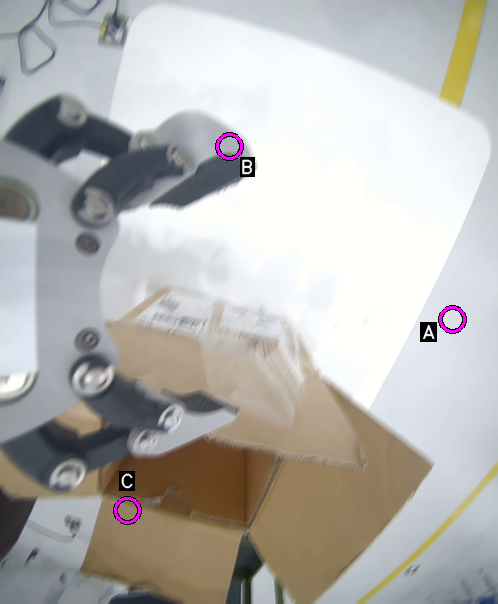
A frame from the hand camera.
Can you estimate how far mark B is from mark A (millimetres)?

The distance is about 1420 mm.

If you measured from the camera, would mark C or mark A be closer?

Mark C is nearer the lens.

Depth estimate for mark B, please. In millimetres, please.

The depth is 90 mm.

